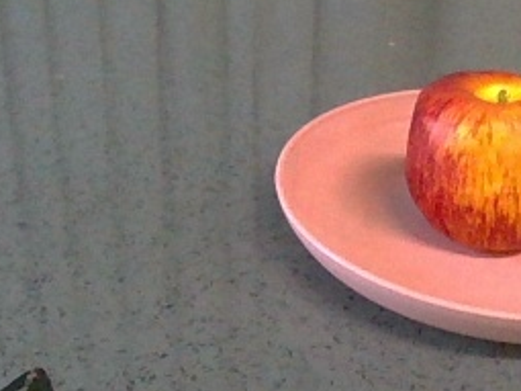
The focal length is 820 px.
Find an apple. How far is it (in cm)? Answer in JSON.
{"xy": [495, 160], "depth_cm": 29.9}
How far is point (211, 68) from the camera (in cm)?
53.9
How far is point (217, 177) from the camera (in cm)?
40.3
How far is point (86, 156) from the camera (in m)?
0.419
